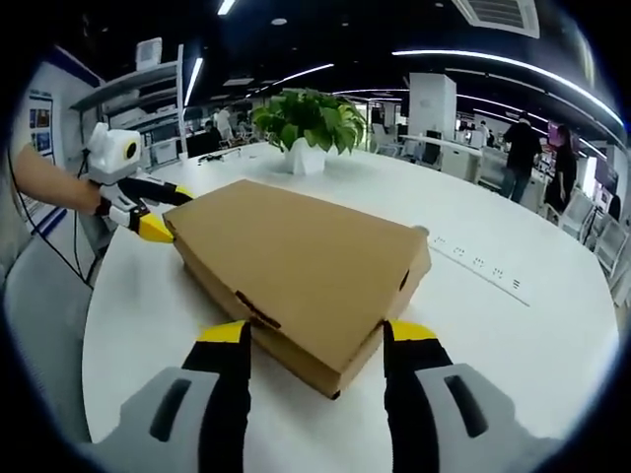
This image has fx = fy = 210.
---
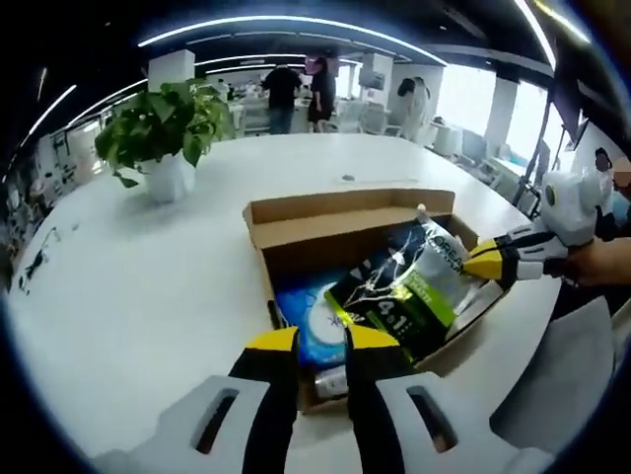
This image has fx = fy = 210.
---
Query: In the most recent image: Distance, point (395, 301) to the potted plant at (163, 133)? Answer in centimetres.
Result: 48.8 cm
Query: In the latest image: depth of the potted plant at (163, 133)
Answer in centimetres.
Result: 28.9 cm
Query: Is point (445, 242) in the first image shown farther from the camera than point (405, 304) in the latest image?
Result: yep
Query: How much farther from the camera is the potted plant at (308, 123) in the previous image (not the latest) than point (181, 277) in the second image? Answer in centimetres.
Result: 28.5 cm
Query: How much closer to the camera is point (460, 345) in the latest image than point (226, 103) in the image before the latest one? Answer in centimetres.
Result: 517.9 cm
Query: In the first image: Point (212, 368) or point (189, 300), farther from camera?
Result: point (189, 300)
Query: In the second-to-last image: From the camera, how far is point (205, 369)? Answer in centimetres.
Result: 6.0 cm
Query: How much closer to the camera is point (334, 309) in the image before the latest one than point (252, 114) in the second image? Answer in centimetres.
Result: 243.3 cm
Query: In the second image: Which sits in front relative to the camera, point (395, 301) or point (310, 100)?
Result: point (395, 301)
